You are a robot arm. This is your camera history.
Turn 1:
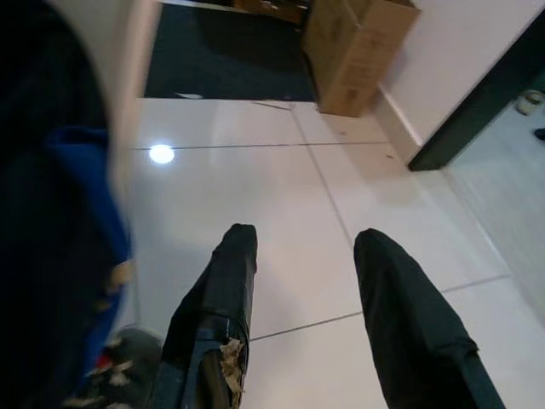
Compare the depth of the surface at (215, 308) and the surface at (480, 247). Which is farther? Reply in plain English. Seen from the camera, of the surface at (215, 308) and the surface at (480, 247) the further one is the surface at (480, 247).
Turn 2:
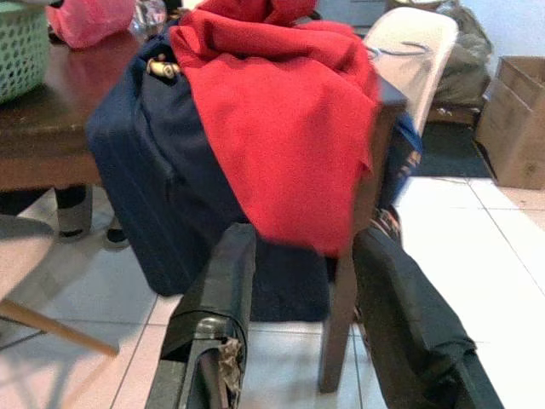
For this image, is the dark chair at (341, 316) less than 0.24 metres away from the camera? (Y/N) N
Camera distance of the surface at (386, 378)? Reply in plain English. The surface at (386, 378) appears at a camera distance of 0.078 metres.
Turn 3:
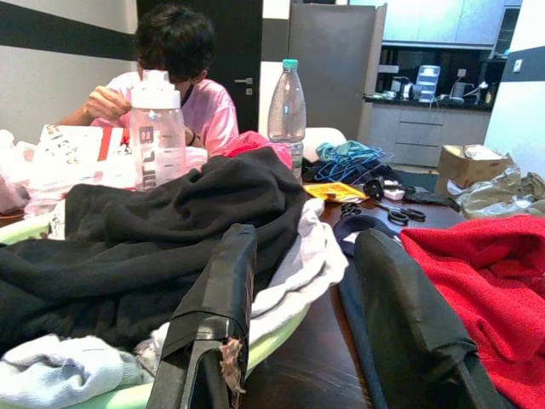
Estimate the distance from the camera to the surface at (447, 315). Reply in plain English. Looking through the camera, the surface at (447, 315) is about 0.068 metres away.
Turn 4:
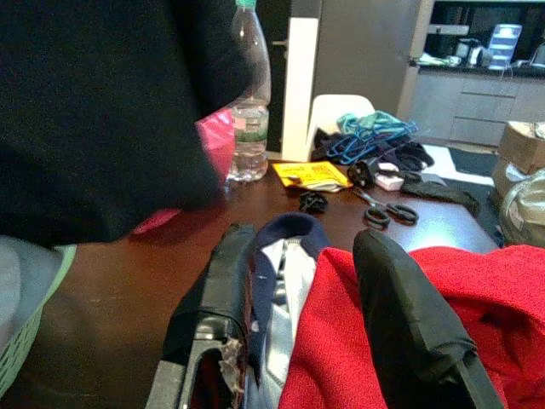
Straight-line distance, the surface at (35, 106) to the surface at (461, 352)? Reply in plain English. Measured point to point, the surface at (35, 106) and the surface at (461, 352) are 0.115 metres apart.
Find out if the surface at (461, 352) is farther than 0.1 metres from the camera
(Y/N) N
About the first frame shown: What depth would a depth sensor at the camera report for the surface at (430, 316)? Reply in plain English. The surface at (430, 316) has a depth from the camera of 0.067 metres.
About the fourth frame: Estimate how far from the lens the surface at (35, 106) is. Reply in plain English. The z-distance from the camera to the surface at (35, 106) is 0.095 metres.
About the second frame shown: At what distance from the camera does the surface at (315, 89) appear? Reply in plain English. The depth at the surface at (315, 89) is 0.308 metres.
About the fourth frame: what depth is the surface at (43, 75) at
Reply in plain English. Relative to the camera, the surface at (43, 75) sits at a depth of 0.094 metres.
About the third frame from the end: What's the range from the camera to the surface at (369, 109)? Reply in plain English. From where the picture was taken, the surface at (369, 109) is about 0.308 metres away.
